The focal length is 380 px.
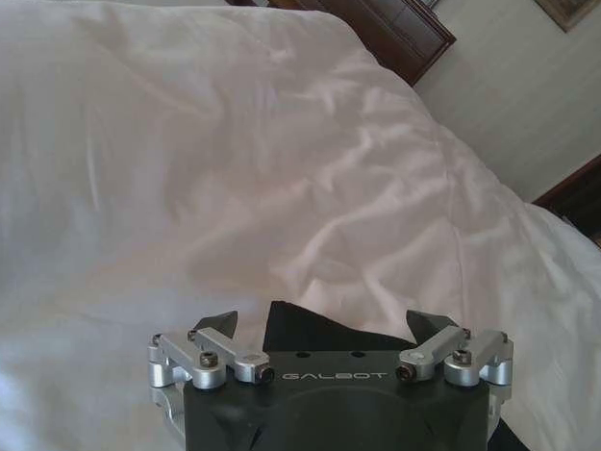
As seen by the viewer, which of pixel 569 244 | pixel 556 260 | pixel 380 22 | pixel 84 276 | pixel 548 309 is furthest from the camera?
pixel 380 22

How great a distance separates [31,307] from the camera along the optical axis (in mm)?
156

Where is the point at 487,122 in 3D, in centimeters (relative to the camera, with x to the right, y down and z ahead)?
(154.5, -85.2, 312.5)

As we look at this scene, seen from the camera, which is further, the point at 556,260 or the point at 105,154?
the point at 556,260

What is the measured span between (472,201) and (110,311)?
2.572 feet

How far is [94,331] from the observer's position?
0.170m

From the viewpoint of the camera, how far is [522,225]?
1029 mm

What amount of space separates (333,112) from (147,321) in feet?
1.496

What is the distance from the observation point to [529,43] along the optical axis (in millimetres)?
2806

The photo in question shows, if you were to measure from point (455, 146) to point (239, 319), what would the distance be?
1.096 metres

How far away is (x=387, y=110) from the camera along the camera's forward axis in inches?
33.12

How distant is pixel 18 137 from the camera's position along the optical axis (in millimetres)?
172

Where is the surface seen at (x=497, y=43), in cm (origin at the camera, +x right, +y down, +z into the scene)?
(148.8, -137.3, 285.1)

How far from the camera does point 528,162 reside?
3.190 metres

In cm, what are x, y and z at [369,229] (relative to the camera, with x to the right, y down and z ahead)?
(7.4, 0.4, 40.7)

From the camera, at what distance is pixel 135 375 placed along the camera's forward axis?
173mm

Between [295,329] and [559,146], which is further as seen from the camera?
[559,146]

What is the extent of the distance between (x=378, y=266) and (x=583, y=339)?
504 millimetres

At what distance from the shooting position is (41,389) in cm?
14.6

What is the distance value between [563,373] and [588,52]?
322.2 cm

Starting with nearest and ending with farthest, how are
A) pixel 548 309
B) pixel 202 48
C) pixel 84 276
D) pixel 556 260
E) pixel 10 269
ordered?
pixel 10 269 < pixel 84 276 < pixel 202 48 < pixel 548 309 < pixel 556 260

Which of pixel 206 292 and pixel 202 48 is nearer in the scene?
pixel 206 292

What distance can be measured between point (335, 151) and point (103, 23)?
0.287m
